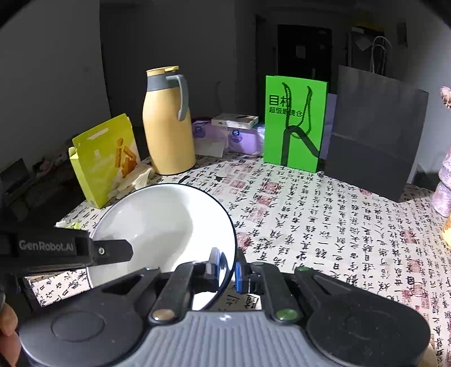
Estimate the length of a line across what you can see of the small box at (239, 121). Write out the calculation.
True span ≈ 15.5 cm
Opposite edges: (212, 119), (257, 123)
Span in the image = √((257 − 212)² + (123 − 119)²) = 45 px
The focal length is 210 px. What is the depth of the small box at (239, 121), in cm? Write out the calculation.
Distance = focal length × true span ÷ span in the image = 210 × 15.5 ÷ 45 = 72.3 cm
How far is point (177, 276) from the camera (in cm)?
8.3
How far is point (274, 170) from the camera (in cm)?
63.8
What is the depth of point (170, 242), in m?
0.181
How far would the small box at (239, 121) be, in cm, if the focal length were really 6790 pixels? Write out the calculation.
Distance = focal length × true span ÷ span in the image = 6790 × 15.5 ÷ 45 = 2338.8 cm
